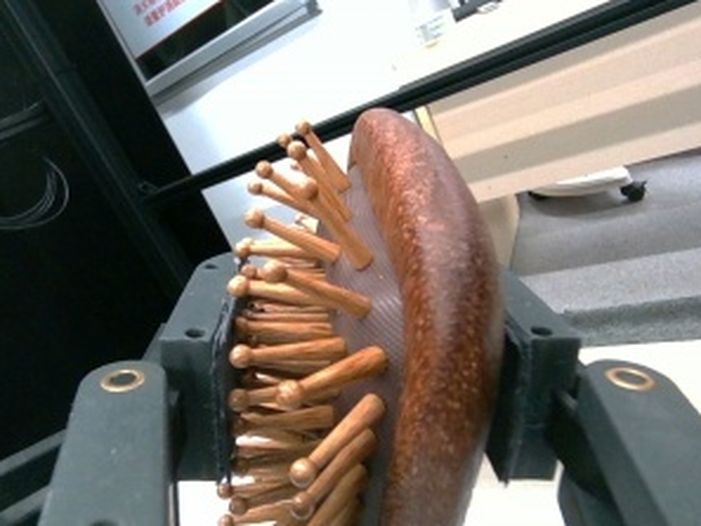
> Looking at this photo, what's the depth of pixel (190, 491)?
36.5 cm
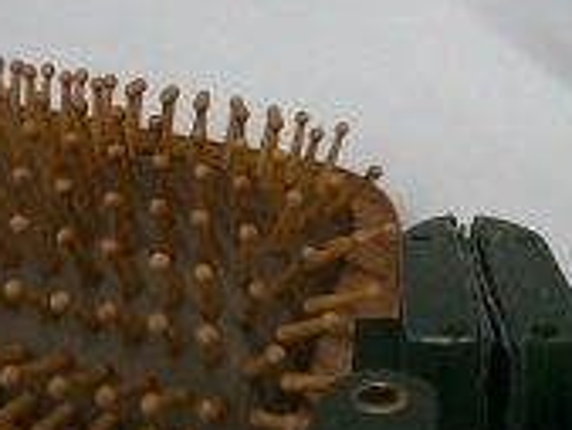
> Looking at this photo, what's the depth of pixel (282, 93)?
20.5 cm
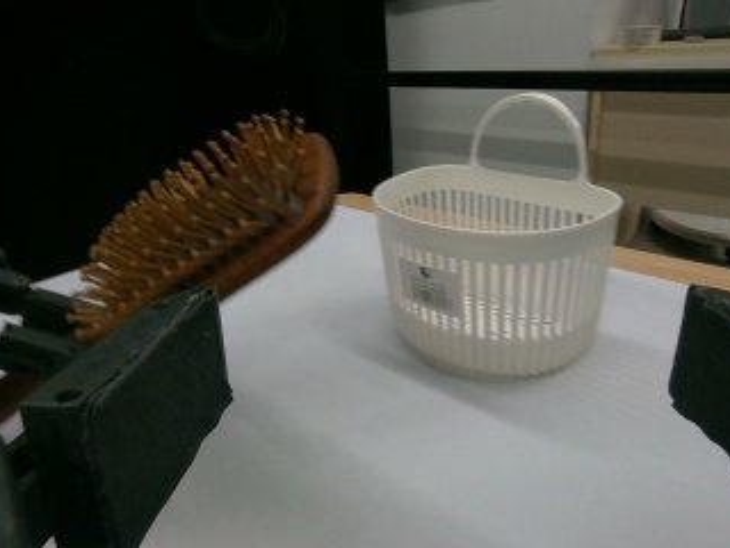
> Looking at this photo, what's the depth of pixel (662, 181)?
128.3 cm
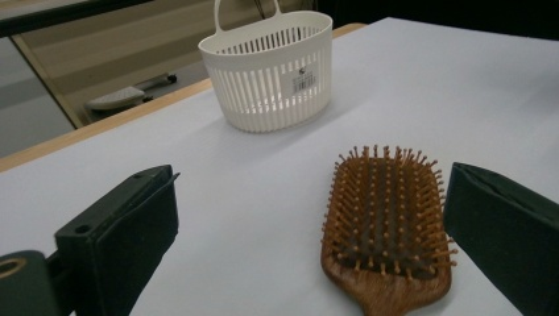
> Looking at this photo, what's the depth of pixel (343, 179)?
24.1 cm
